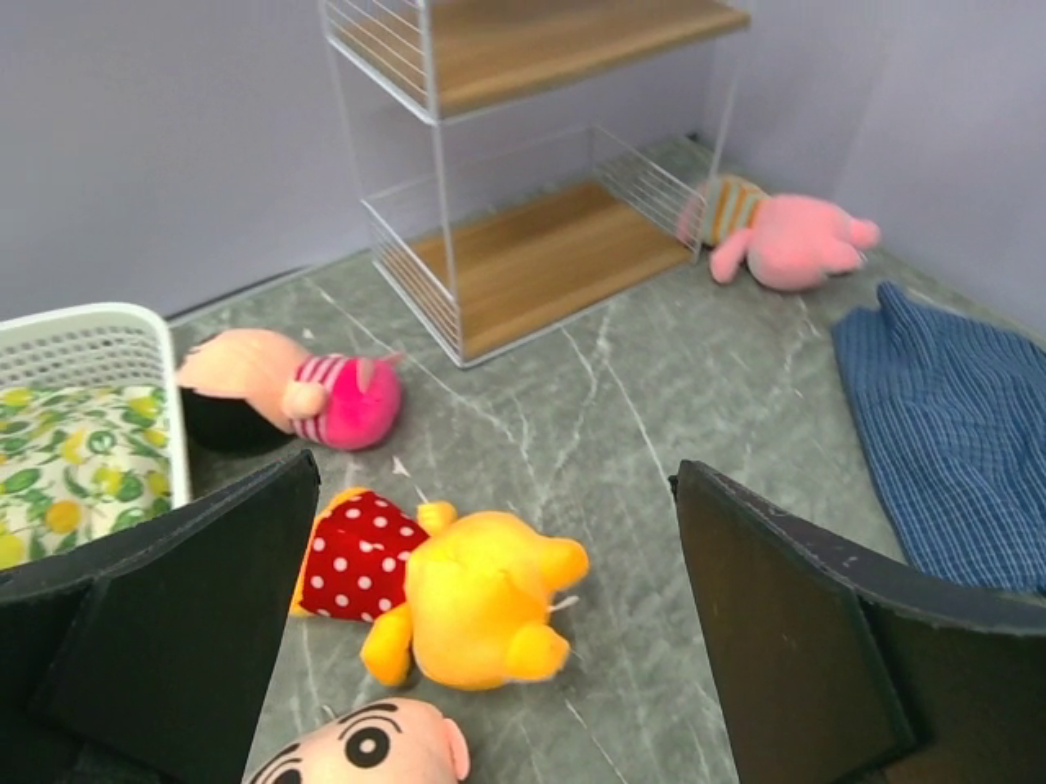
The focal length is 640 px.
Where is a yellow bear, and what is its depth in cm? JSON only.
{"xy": [481, 587], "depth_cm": 37.9}
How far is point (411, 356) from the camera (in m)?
0.62
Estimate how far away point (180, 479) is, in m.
0.42
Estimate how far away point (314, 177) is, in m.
0.66
